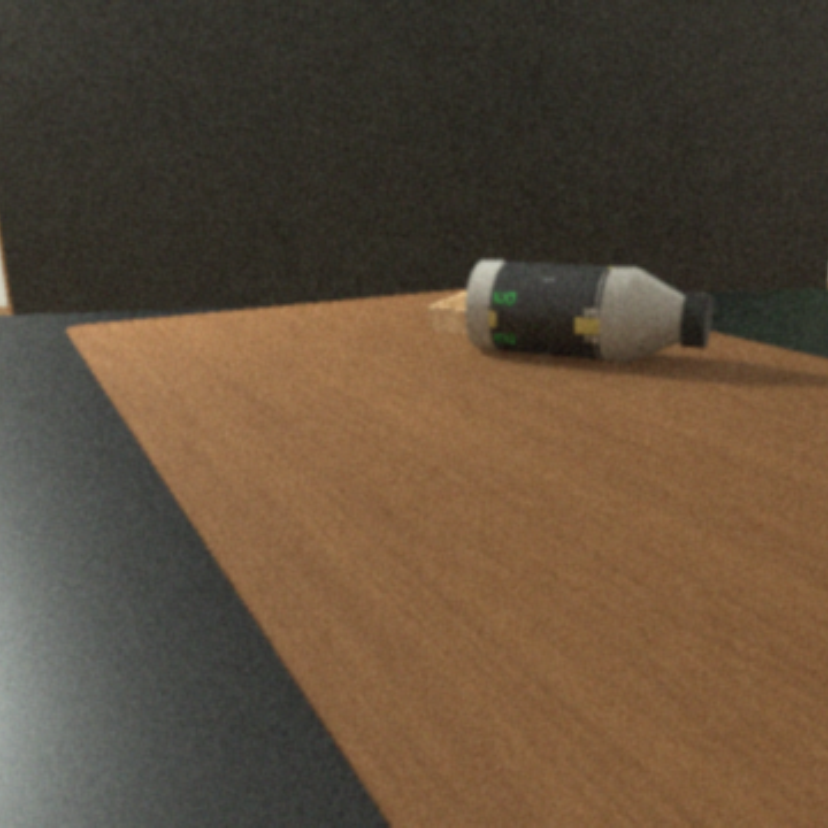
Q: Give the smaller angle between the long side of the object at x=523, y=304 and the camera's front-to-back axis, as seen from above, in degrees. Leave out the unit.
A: 63
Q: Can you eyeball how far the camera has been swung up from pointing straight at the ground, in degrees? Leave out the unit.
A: 73
